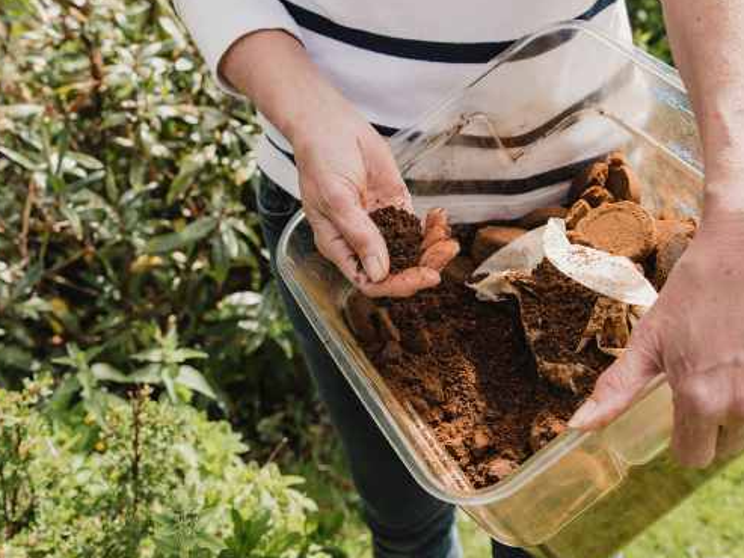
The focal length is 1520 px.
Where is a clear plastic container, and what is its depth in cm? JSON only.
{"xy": [504, 181], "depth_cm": 102.3}
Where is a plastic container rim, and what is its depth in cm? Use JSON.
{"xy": [657, 382], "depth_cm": 78.2}
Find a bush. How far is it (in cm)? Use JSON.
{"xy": [83, 175], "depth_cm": 157.2}
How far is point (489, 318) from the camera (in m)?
0.940
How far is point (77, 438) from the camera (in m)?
1.420
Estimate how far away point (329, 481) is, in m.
1.732
